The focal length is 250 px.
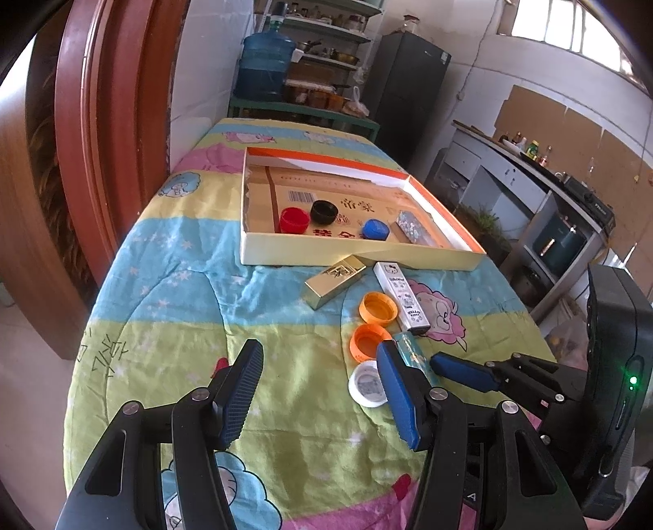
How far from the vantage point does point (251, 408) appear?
0.13 meters

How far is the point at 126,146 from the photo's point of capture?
7.38 inches

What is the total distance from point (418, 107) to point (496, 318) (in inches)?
98.53

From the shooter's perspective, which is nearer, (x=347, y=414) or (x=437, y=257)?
(x=347, y=414)

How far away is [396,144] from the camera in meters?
2.19

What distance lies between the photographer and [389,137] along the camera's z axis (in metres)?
2.12

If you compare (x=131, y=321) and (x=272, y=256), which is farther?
(x=272, y=256)

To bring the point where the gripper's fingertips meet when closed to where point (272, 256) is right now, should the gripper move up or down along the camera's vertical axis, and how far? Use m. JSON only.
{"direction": "up", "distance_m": 0.054}

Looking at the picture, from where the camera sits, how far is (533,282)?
1.01m

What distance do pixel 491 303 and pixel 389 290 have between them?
16.2cm

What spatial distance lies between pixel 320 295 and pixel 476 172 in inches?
61.97

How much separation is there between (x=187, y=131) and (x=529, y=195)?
1430 millimetres

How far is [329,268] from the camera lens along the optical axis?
0.672ft

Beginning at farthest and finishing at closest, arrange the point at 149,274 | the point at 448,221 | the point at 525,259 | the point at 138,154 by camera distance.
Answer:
the point at 525,259
the point at 448,221
the point at 138,154
the point at 149,274

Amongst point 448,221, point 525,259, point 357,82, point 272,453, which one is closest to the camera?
point 272,453

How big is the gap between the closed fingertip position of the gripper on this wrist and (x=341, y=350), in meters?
0.05

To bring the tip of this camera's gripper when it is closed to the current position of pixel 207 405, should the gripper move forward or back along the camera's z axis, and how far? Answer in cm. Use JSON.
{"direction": "back", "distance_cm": 6.1}

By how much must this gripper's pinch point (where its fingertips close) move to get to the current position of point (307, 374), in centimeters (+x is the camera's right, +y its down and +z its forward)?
(-0.9, 2.6, 2.3)

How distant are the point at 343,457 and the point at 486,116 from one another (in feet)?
8.17

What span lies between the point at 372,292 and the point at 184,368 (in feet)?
0.51

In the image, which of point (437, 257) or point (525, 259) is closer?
point (437, 257)

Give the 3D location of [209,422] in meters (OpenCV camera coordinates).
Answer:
(-0.036, 0.046, 0.065)

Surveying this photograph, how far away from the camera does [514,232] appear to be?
1.16 m

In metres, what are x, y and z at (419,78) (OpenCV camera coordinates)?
(0.916, -1.882, 1.664)

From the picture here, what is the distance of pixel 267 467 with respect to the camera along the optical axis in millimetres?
105

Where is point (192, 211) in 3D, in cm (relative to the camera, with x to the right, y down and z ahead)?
(-13.9, -7.2, 23.8)

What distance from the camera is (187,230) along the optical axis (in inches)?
8.49
